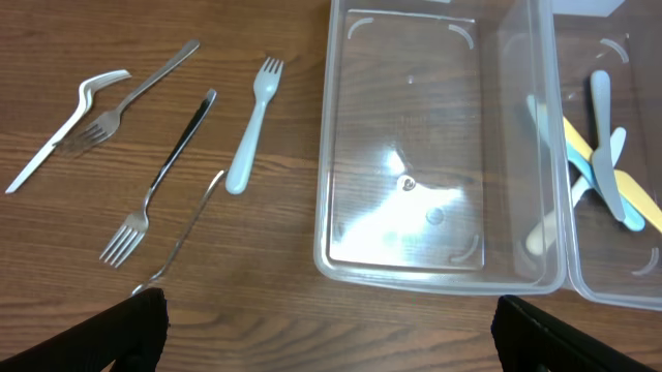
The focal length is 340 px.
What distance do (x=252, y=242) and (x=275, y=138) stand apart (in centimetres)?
11.1

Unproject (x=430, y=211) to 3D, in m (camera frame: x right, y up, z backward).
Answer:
(0.102, -0.025, -0.348)

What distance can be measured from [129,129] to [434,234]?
0.339m

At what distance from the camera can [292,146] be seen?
0.358m

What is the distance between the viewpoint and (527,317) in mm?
80

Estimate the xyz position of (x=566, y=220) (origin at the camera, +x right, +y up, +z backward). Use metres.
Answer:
(0.175, -0.025, -0.250)

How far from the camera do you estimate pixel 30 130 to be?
0.351m

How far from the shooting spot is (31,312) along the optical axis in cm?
31.2

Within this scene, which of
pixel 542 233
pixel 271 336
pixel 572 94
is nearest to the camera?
pixel 542 233

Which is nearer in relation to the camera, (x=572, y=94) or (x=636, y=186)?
(x=636, y=186)

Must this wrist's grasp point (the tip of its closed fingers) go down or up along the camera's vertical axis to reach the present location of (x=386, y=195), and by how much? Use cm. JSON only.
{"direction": "up", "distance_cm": 2.5}

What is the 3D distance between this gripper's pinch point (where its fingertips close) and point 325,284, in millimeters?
241

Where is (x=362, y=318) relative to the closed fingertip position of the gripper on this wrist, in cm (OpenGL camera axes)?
(3.0, -9.3, -22.7)

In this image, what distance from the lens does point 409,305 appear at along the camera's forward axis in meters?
0.327

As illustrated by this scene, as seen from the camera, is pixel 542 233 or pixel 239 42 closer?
pixel 542 233

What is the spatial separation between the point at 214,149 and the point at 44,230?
0.599ft

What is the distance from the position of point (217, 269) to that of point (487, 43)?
1.287ft

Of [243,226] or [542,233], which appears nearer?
[542,233]

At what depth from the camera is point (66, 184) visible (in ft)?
1.115

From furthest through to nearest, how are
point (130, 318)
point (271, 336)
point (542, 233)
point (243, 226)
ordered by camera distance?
point (243, 226) → point (271, 336) → point (542, 233) → point (130, 318)

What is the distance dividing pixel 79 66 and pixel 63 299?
248mm

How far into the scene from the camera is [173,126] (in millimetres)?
358

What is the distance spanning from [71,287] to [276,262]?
0.197m

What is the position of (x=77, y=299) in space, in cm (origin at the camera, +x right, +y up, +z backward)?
(-24.3, -10.7, -31.6)

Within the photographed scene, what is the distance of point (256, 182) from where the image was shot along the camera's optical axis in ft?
1.142

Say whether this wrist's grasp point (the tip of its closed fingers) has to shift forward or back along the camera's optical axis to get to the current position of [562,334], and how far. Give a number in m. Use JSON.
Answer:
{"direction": "back", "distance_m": 0.026}

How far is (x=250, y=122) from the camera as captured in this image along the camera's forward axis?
35.9cm
